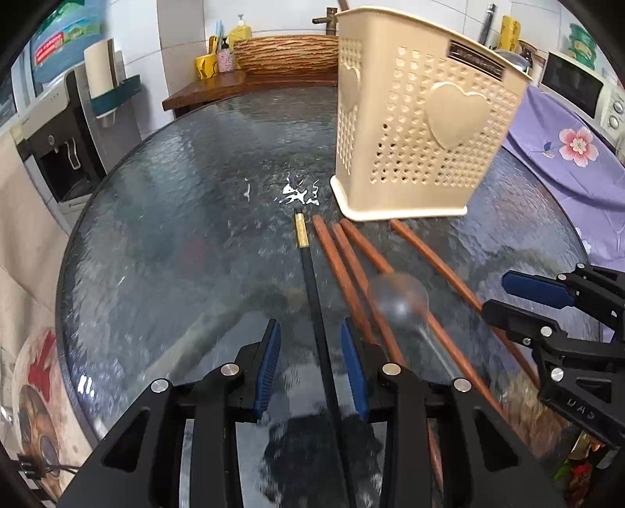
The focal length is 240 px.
Is pixel [299, 176] less than 15 centimetres from the camera?
(A) No
(B) Yes
Answer:
A
Is pixel [300, 387] less than 6.3 centimetres from the camera?
(A) No
(B) Yes
Answer:
A
Along the viewing direction, how far away is pixel [137, 187]?
(A) 75.2 centimetres
(B) 11.9 centimetres
(C) 22.0 centimetres
(D) 40.7 centimetres
Answer:
C
Say whether pixel [510, 243] sits closer to the lens than pixel [328, 390] does.
(A) No
(B) Yes
Answer:
A
Can you tell if pixel [414, 237] is closer to the camera than pixel [207, 310]?
(A) No
(B) Yes
Answer:
A
